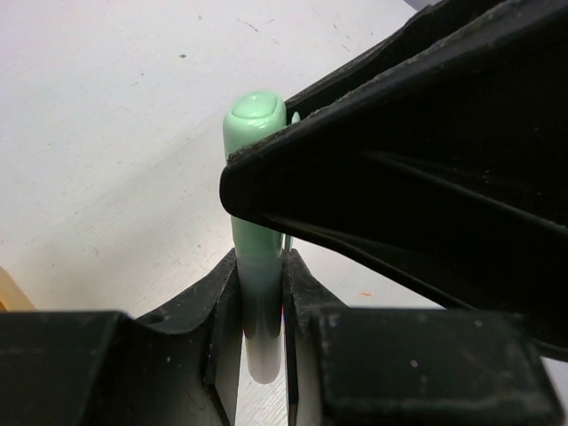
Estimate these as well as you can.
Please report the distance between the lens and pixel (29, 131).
Around 33.1 cm
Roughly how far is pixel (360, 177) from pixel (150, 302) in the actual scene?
Around 27.3 cm
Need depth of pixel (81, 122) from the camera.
Around 34.8 cm
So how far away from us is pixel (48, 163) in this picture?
Around 32.3 cm
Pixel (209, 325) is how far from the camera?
Around 6.9 cm
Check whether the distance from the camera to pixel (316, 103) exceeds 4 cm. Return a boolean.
True
